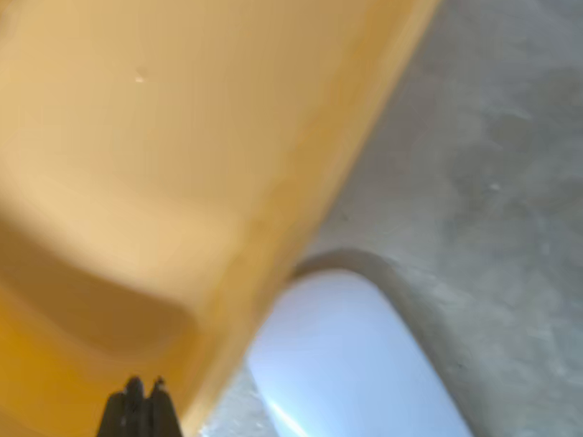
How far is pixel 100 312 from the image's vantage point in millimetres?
196

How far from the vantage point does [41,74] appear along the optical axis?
7.36 inches

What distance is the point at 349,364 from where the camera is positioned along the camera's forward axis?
19.2cm

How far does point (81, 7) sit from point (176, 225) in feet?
0.324

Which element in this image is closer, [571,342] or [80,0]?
[80,0]

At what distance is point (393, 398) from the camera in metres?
0.192

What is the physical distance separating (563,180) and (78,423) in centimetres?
19.5

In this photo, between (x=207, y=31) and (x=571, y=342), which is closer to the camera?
(x=207, y=31)

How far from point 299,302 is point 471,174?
80 millimetres

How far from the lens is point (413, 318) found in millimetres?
214

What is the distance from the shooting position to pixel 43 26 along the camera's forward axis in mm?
186

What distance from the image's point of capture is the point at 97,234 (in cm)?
19.4

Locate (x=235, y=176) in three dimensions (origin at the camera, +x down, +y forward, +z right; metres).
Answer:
(-0.016, 0.200, -0.023)

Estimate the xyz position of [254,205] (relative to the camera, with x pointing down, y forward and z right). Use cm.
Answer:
(-0.5, 20.1, -1.6)

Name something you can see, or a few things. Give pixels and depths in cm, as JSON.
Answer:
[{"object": "yellow bin", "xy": [155, 51], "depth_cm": 19.4}]

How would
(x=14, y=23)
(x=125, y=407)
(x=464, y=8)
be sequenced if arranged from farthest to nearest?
(x=464, y=8) > (x=14, y=23) > (x=125, y=407)

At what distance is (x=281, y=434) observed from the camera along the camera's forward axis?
0.629ft

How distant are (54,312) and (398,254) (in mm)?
140
